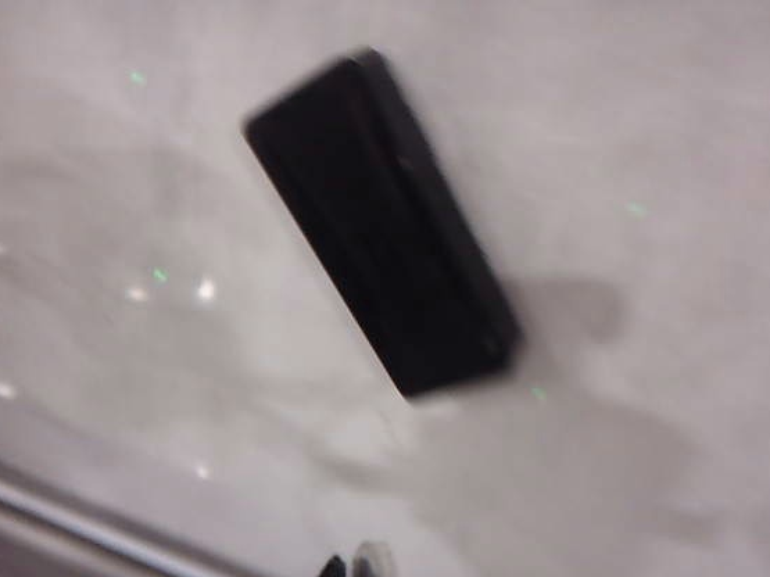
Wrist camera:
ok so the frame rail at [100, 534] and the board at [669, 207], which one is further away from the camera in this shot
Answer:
frame rail
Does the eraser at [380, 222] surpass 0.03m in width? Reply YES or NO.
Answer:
YES
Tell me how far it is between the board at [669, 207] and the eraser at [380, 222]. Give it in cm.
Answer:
9.7
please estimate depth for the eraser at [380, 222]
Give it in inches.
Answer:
8.9
